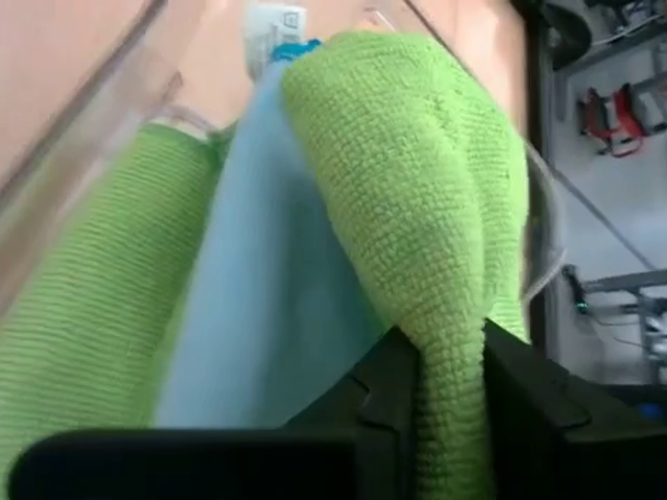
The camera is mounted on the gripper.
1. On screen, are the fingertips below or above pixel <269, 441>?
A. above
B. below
A.
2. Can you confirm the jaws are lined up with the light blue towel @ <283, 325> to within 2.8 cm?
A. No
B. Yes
A.
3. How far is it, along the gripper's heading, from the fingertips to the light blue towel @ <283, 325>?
0.6 cm.
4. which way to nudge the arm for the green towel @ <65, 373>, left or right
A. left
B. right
A.
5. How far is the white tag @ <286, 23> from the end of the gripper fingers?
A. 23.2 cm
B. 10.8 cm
B.
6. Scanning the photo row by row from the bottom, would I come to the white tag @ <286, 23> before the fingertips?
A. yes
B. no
B.
